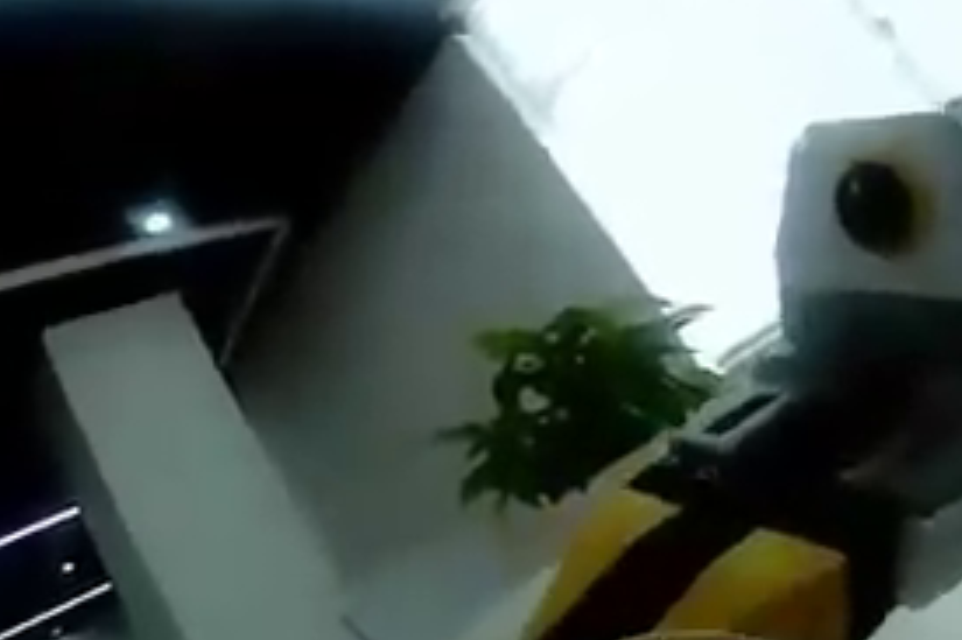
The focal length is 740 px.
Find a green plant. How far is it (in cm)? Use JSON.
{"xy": [596, 379], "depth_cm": 87.6}
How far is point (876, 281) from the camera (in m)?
0.157
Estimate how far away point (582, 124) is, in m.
2.305
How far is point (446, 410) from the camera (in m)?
3.159
